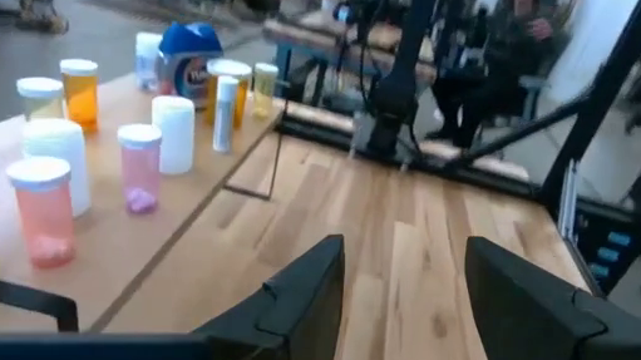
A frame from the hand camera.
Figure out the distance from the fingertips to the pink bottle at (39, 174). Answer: 21.1 cm away.
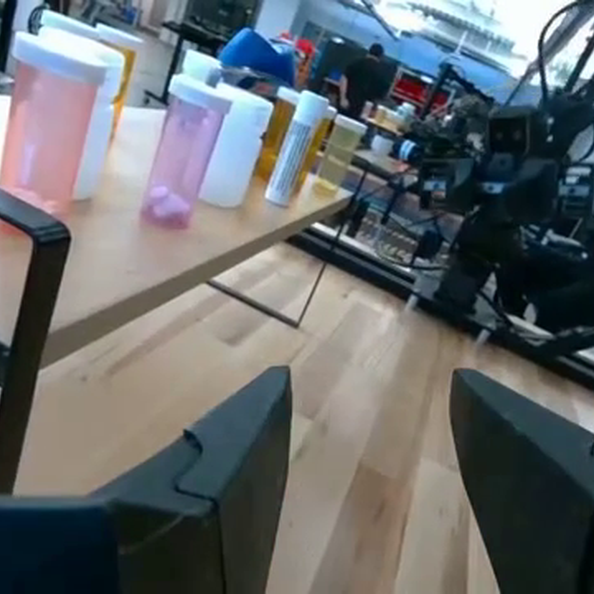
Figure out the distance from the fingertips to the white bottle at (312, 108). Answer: 27.8 cm away.
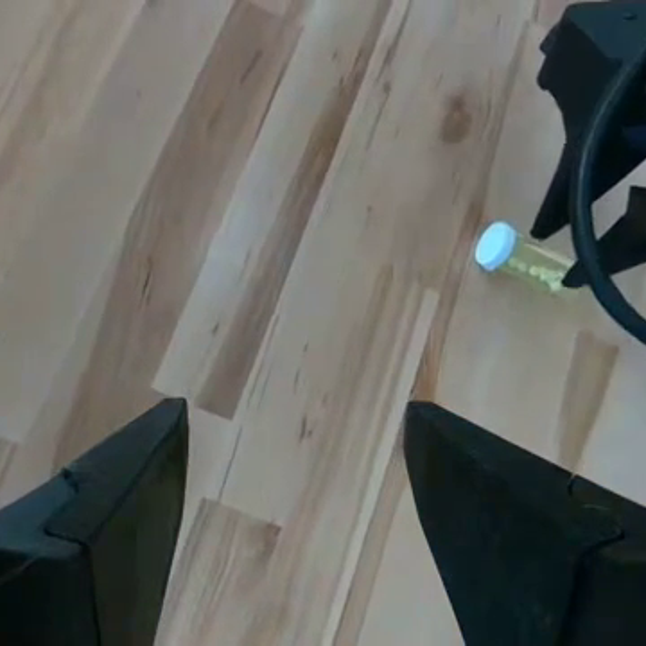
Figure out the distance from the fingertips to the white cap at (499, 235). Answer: 26.4 cm away.
